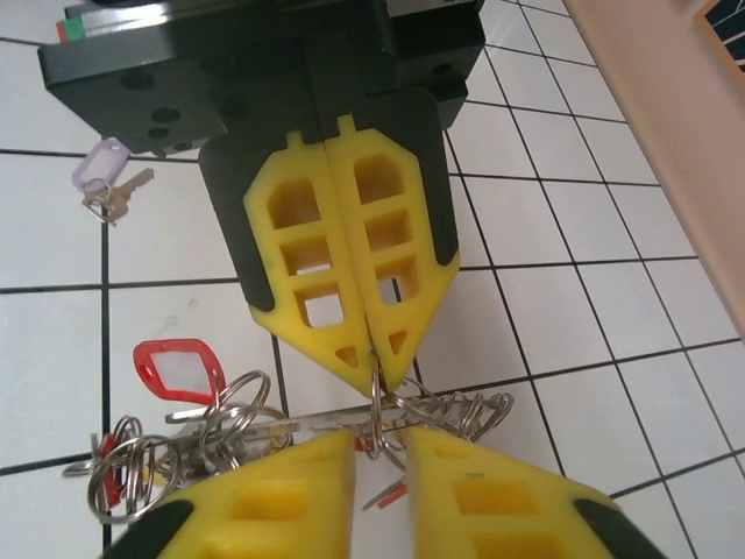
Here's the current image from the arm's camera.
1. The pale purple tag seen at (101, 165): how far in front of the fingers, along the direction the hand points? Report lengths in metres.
about 0.248 metres
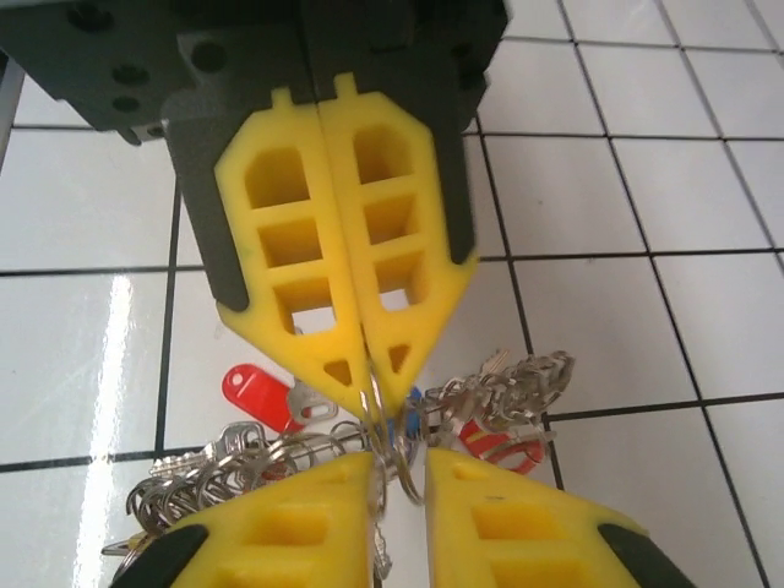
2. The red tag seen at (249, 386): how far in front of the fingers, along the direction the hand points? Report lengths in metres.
about 0.132 metres
